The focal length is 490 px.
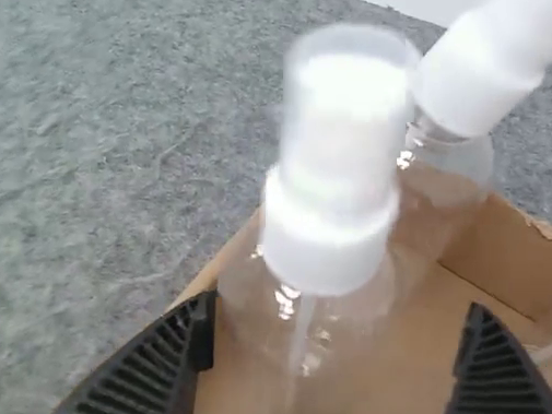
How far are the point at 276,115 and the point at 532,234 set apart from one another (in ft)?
0.45

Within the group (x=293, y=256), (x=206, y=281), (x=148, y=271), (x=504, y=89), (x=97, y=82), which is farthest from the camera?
(x=97, y=82)

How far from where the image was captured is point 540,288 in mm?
192

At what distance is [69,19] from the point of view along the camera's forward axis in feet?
0.95

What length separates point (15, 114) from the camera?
0.24 m

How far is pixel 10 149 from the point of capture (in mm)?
233

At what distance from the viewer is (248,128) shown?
25.6cm

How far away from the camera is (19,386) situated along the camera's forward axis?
17.5cm

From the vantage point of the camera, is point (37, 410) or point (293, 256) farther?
point (37, 410)

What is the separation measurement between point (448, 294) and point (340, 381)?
62 millimetres

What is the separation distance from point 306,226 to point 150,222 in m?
0.15

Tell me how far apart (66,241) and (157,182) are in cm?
4.8

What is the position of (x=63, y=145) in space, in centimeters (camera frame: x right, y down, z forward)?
(-10.2, -2.9, 23.7)

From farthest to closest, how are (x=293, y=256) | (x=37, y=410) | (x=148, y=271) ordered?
(x=148, y=271) > (x=37, y=410) > (x=293, y=256)

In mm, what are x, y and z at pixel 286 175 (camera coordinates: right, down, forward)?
(2, -5, 72)

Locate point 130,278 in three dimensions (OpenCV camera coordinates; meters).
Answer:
(-0.060, 0.029, 0.202)

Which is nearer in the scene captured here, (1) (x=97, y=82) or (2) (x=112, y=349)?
(2) (x=112, y=349)

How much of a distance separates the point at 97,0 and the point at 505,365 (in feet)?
0.98

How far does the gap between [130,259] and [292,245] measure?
145mm

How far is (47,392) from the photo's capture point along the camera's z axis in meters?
0.17

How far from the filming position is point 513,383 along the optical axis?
0.298 feet

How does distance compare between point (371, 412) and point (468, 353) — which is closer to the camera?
point (468, 353)

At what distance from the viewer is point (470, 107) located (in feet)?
0.35
